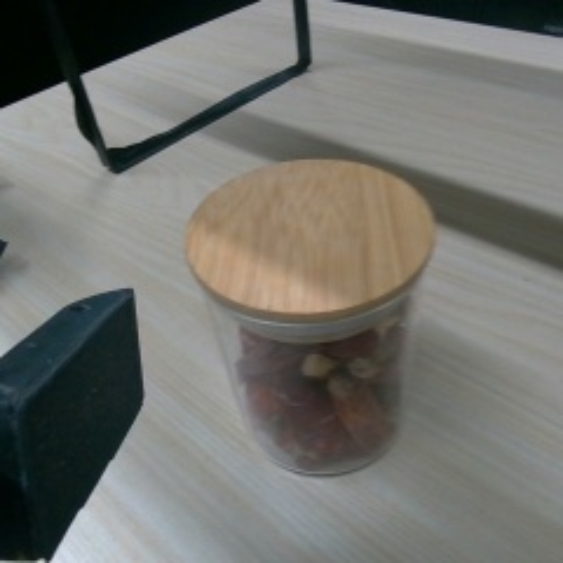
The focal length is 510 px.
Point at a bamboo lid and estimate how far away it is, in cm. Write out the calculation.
Position in the image: (310, 233)
Endpoints: (186, 240), (432, 240)
Size in the image = 432 - 186 = 246 px
Real size: about 6.5 cm
Distance from the camera = focal length * real size / size in the image = 510 * 6.5 / 246 = 13.5 cm
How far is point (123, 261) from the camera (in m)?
0.268
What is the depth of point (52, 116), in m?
0.405
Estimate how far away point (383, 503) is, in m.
0.169
